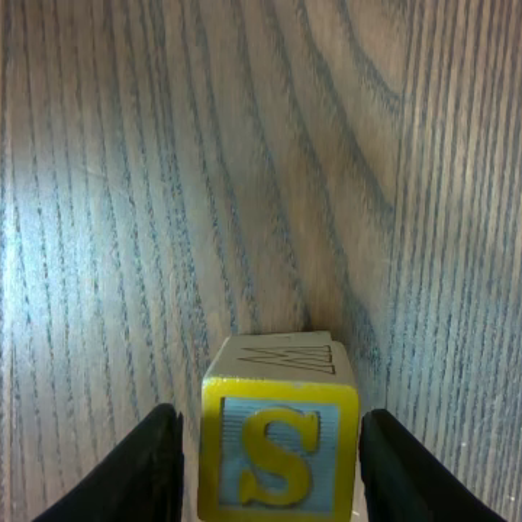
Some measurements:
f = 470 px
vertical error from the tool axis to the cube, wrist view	Up: 13 mm.
